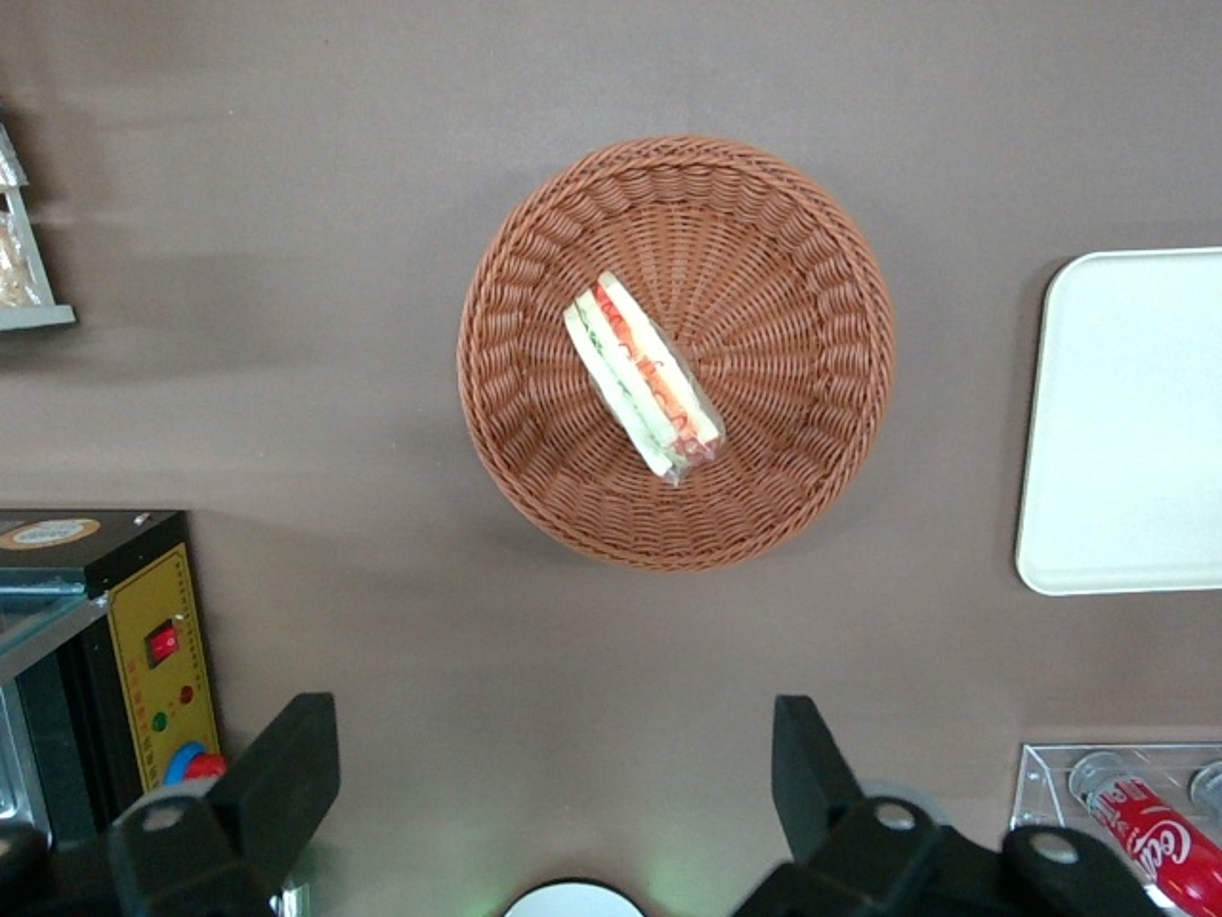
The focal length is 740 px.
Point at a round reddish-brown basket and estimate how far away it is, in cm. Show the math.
Pixel: (802, 249)
Edge pixels: (457, 353), (892, 353)
Size in pixels = 892 - 457 = 435 px
Real size ≈ 29.0 cm
Depth = focal length * real size / size in pixels = 740 * 29.0 / 435 = 49.3 cm
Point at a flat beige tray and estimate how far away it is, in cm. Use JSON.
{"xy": [1127, 421], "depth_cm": 56.1}
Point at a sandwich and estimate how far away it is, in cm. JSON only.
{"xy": [646, 375], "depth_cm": 45.8}
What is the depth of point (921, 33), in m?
0.491
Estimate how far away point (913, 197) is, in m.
0.519
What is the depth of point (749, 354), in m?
0.537
